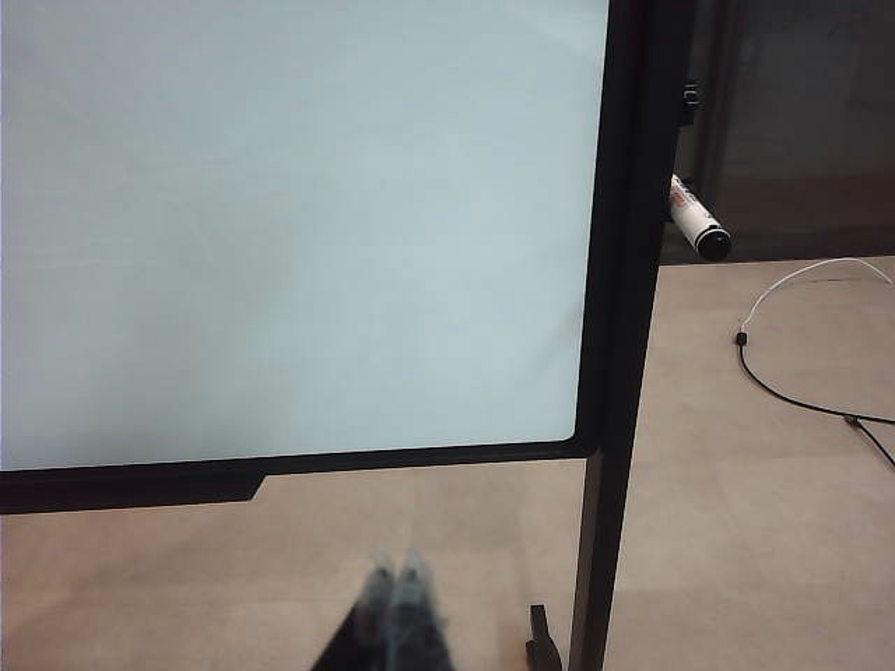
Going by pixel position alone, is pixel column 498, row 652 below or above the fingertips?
Pixel column 498, row 652 appears below the fingertips in the 2D image.
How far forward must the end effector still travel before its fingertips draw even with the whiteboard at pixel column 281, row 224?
Roughly 0.269 metres ahead of the tips.
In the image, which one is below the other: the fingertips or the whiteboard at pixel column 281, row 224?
The fingertips appear below the whiteboard at pixel column 281, row 224 in the image.
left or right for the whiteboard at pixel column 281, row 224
It's left for the whiteboard at pixel column 281, row 224.
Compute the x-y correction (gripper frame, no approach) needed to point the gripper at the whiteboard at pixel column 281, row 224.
It's 0.093 metres to the left and 0.051 metres down.
